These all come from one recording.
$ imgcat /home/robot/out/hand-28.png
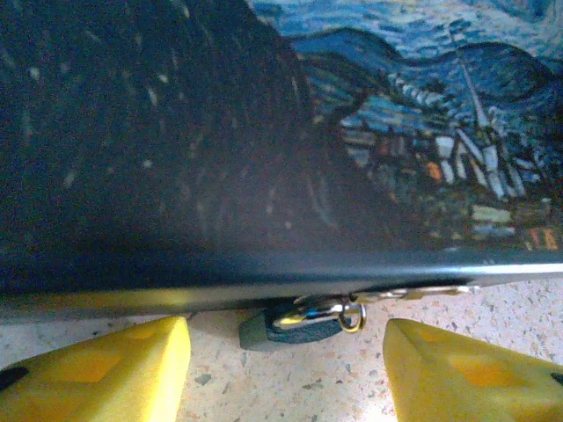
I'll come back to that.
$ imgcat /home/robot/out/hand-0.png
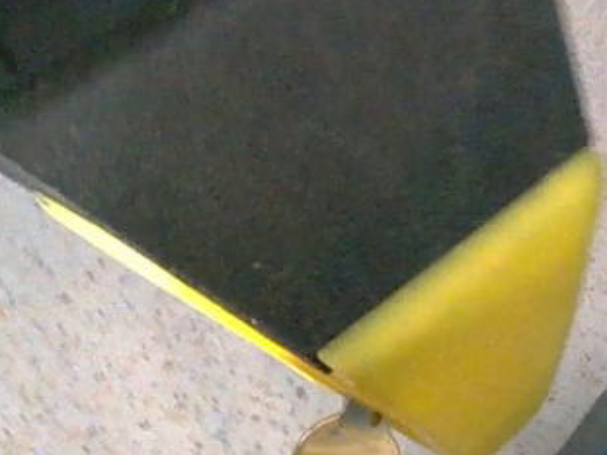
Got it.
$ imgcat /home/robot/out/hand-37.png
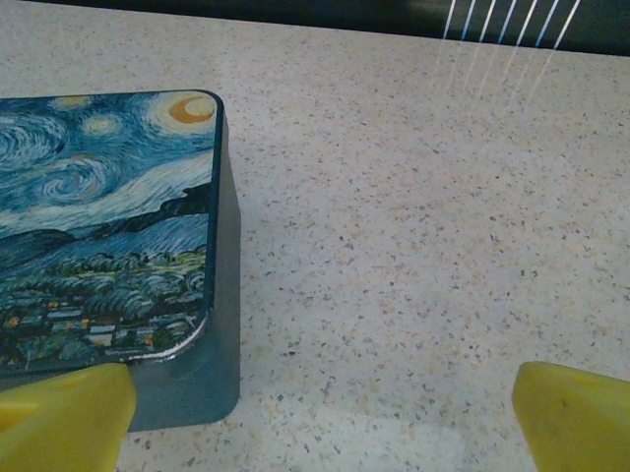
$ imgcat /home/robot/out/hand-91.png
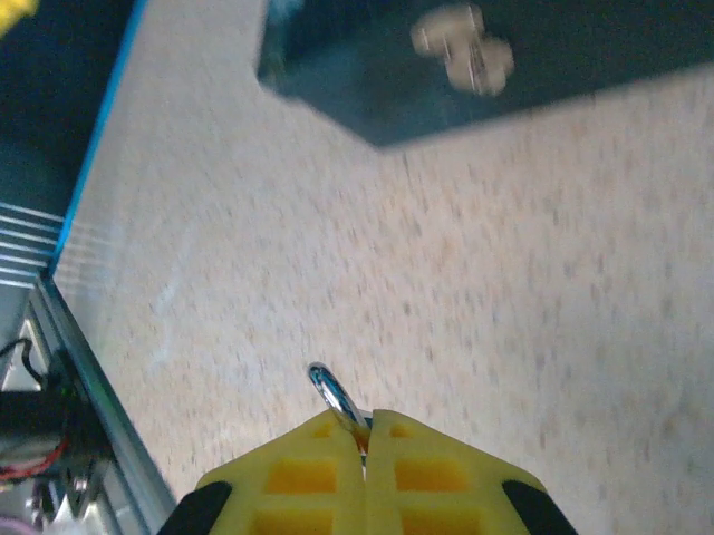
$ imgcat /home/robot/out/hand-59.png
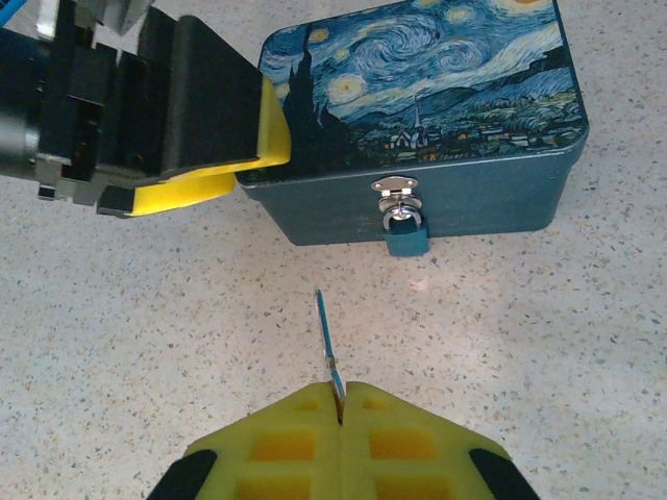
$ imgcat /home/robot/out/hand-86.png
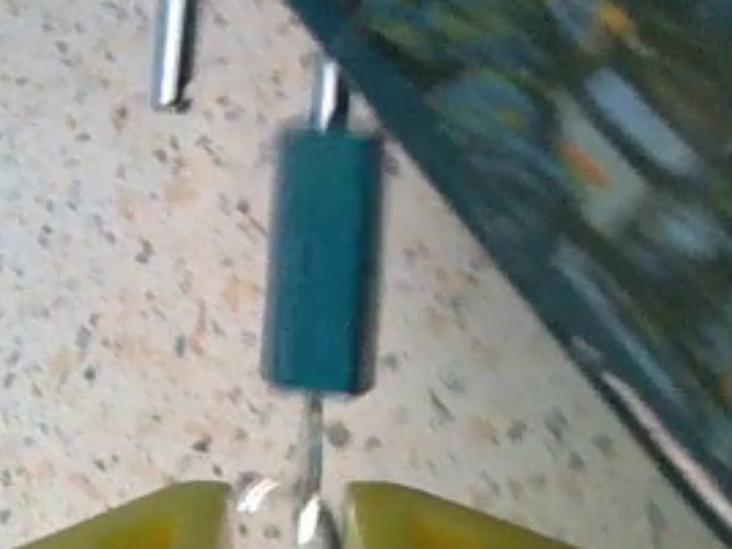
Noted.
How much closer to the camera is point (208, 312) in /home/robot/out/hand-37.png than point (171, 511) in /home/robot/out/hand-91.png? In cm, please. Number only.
18.6

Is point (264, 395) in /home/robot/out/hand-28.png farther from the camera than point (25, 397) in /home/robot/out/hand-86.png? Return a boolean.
False

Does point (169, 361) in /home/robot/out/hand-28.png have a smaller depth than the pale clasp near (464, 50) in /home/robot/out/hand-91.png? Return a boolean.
True

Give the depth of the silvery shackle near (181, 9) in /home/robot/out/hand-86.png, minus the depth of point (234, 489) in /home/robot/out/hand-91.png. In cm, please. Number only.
11.2

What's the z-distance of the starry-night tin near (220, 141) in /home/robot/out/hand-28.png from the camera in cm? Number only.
3.8

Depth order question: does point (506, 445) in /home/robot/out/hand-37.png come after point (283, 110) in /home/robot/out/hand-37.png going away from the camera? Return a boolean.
False

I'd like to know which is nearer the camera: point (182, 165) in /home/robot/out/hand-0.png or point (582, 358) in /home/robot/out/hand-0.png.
point (182, 165) in /home/robot/out/hand-0.png

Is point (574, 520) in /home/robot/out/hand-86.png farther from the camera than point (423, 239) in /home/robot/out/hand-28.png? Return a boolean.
True

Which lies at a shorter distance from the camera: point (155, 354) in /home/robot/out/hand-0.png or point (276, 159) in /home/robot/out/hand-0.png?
point (276, 159) in /home/robot/out/hand-0.png

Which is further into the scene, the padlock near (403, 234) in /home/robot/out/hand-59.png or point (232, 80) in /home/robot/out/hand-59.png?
padlock near (403, 234) in /home/robot/out/hand-59.png

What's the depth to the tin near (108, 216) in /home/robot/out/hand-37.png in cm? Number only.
12.7

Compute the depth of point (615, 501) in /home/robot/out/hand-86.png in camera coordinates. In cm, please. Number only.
12.6

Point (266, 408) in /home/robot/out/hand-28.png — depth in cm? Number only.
9.9

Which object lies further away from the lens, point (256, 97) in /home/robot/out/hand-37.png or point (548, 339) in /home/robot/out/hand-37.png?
point (256, 97) in /home/robot/out/hand-37.png

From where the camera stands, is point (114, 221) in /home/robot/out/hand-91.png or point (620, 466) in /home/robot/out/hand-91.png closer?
point (620, 466) in /home/robot/out/hand-91.png

